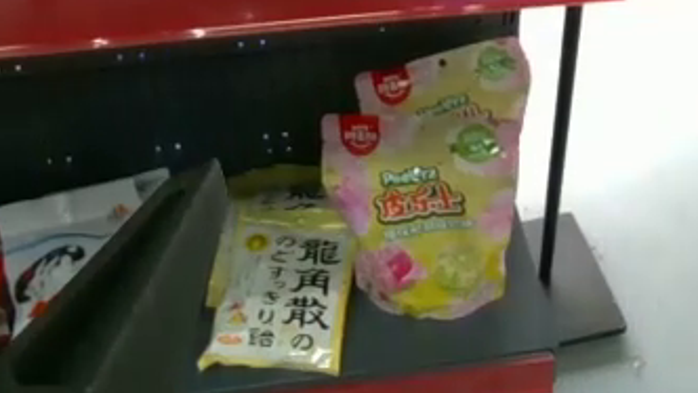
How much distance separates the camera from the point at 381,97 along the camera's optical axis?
0.637m

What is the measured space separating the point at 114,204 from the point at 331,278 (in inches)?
9.80

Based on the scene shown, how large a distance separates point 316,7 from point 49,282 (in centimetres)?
49.0

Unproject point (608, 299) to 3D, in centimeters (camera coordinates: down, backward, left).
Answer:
(18.9, -122.0, -47.7)

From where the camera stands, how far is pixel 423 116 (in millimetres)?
599

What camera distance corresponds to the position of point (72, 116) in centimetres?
79.7

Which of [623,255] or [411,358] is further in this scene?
[623,255]

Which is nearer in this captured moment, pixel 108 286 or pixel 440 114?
pixel 108 286

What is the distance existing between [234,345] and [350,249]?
15.5 cm

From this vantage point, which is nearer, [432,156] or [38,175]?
[432,156]

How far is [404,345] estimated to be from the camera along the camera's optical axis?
660mm

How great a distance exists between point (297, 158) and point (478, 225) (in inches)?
12.12

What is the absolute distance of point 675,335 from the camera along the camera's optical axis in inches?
46.28

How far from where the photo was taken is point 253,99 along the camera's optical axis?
2.604 feet

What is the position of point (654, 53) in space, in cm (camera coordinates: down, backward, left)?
(-36.6, -170.2, -78.5)

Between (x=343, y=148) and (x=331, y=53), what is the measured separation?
19.1 centimetres

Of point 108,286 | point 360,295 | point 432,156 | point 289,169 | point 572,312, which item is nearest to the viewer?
point 108,286

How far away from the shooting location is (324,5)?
0.342 meters

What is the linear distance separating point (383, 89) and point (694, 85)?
4.225 feet

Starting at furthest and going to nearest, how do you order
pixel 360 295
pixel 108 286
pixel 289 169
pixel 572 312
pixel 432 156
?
pixel 572 312, pixel 289 169, pixel 360 295, pixel 432 156, pixel 108 286

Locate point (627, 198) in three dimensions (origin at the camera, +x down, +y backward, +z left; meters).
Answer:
(0.005, -1.406, -0.590)

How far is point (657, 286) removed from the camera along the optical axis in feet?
4.092

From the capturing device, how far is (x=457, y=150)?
1.902 ft
